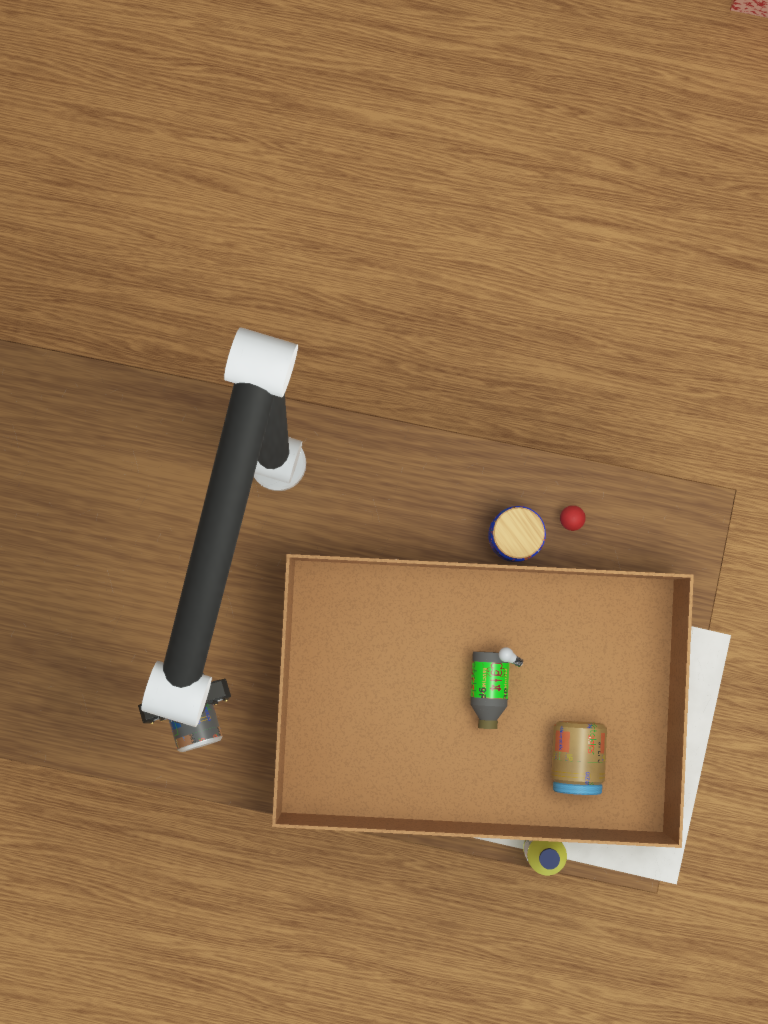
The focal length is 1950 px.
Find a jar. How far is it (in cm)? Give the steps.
Position in the image: (579, 757)
Endpoints: (577, 794), (580, 722)
Apparent size = sqrt((580 - 577)**2 + (794 - 722)**2) = 72 px
Physical size ~ 10.8 cm
Distance = focal length * physical size / apparent size = 1950 * 10.8 / 72 = 292.5 cm
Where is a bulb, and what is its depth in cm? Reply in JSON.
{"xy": [510, 657], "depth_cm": 296.1}
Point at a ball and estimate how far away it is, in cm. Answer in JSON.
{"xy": [572, 518], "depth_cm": 300.8}
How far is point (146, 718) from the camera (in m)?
2.623
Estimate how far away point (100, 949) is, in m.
3.859
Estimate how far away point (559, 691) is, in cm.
302.9
